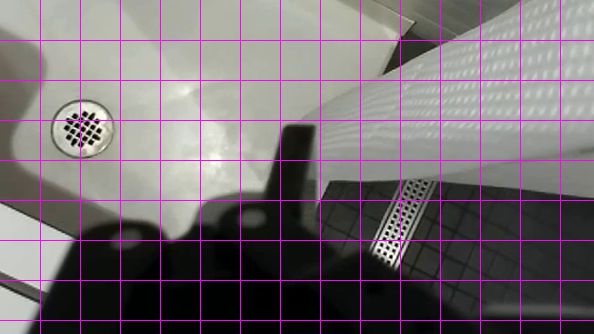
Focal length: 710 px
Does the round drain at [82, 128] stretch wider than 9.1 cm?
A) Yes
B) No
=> A
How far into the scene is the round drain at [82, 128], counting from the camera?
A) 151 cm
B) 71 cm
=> A
